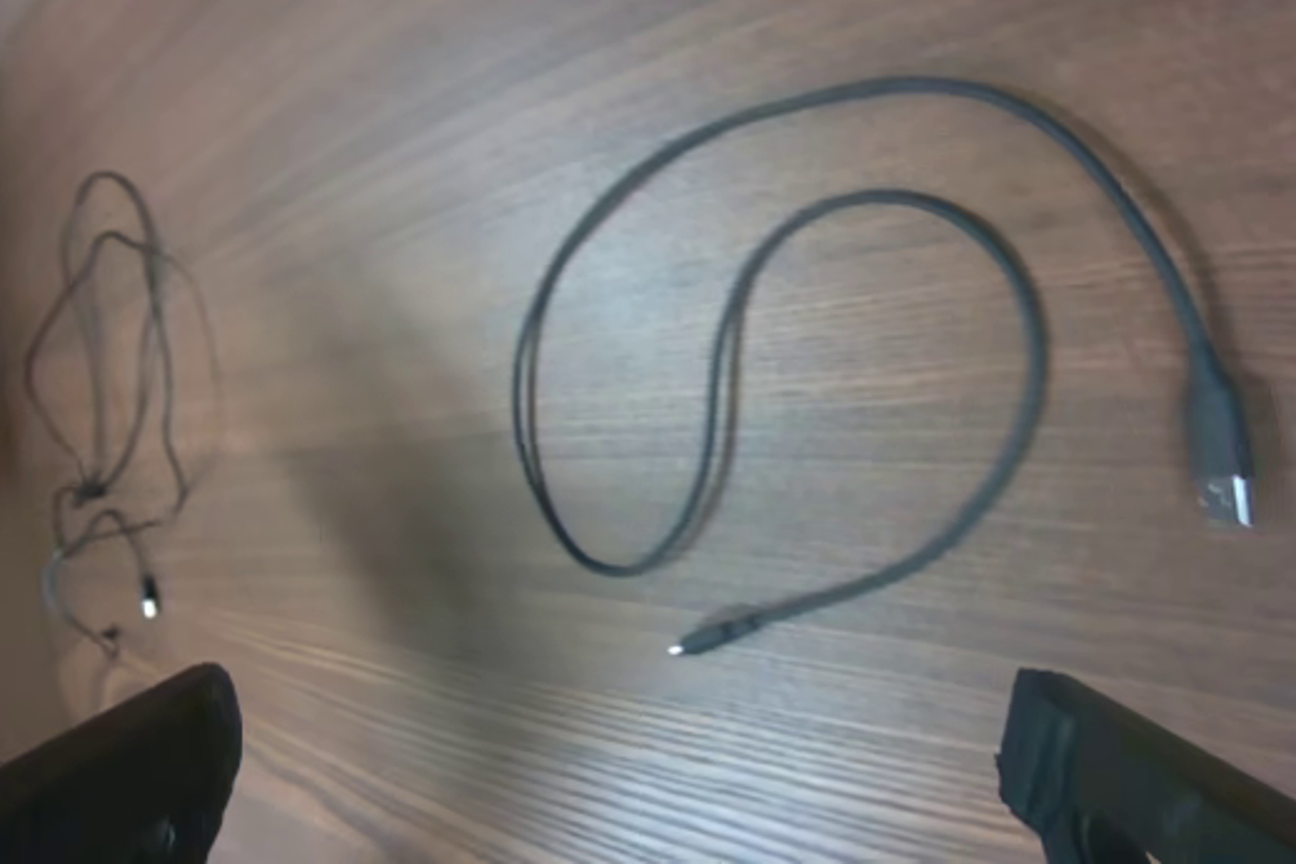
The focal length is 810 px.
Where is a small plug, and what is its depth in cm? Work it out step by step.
Pixel: (1217, 418)
Edge pixels: (1209, 355), (1228, 524)
Apparent size = sqrt((1228 - 1209)^2 + (524 - 355)^2) = 170 px
Real size: about 4.8 cm
Distance = focal length * real size / apparent size = 810 * 4.8 / 170 = 22.9 cm
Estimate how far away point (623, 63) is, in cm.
32.3
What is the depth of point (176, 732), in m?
0.080
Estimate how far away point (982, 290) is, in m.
0.253
